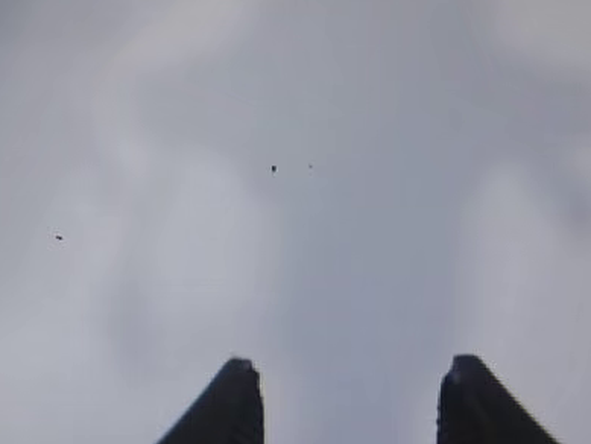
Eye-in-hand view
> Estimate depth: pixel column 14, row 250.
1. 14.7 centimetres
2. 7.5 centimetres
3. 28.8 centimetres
3.
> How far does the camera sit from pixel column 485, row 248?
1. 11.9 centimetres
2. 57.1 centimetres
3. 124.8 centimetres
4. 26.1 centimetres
4.
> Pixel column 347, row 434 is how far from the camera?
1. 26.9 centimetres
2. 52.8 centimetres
1.
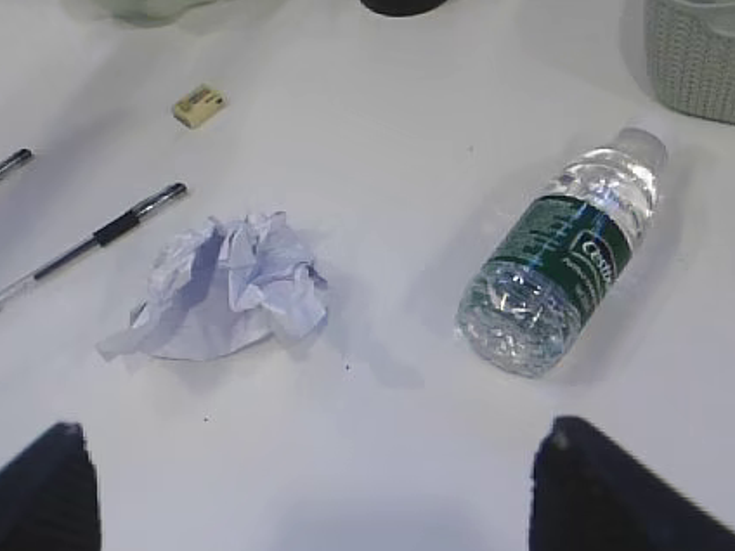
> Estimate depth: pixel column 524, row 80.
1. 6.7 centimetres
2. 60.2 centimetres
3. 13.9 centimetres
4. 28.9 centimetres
2.
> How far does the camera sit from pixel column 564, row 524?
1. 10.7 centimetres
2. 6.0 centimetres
1.
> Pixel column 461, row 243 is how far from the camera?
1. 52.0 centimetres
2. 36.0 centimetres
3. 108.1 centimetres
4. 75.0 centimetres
1.
